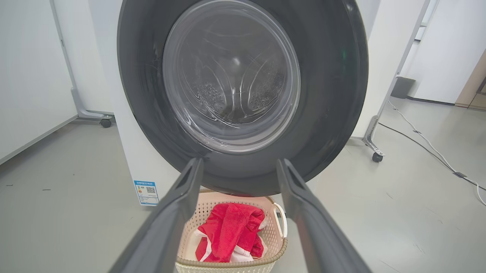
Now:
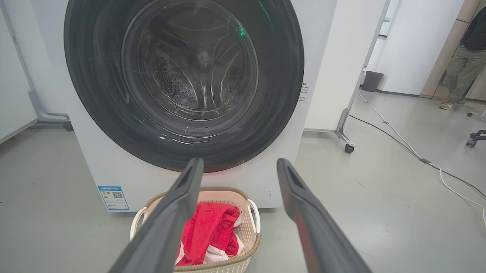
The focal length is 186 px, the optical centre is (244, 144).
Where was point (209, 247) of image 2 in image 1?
[236, 247]
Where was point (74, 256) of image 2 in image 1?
[111, 244]
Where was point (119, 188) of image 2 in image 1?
[153, 183]
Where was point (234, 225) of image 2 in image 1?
[259, 227]
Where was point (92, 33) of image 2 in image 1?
[142, 41]
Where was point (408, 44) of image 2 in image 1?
[444, 50]
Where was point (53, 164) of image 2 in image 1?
[92, 158]
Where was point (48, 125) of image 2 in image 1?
[87, 121]
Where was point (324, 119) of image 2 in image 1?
hidden
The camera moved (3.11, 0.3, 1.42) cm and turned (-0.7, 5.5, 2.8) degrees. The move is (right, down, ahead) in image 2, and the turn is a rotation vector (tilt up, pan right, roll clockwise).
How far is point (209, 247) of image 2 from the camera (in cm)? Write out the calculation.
Match in image 1: (236, 247)
Lens distortion: small
With the camera's turn undone = (236, 247) rotated by (0.7, -5.5, -2.8) degrees = (223, 246)
Parallax in x = 223 − 209 = 14 px
Pixels from centre = 223 − 244 = -21 px
Depth = (focal length × move right − pixels from centre × move ahead) ÷ parallax = (186 × 3.11 − (-21) × 1.42) ÷ 14 = (578.46 − (-29.82)) ÷ 14 = 608.28 ÷ 14 = 43.4 cm
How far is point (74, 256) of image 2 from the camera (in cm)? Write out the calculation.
Match in image 1: (111, 244)
Lens distortion: too large to triangulate
Depth by eye ≈ 42.1 cm
